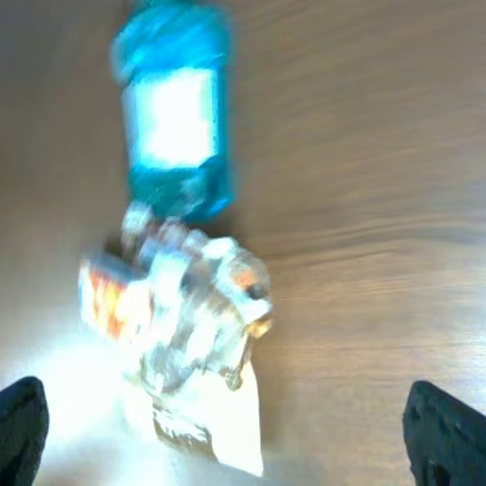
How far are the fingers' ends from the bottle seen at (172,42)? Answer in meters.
Roughly 0.255 m.
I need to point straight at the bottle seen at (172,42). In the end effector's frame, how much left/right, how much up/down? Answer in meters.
0.036 m left, 0.071 m up.
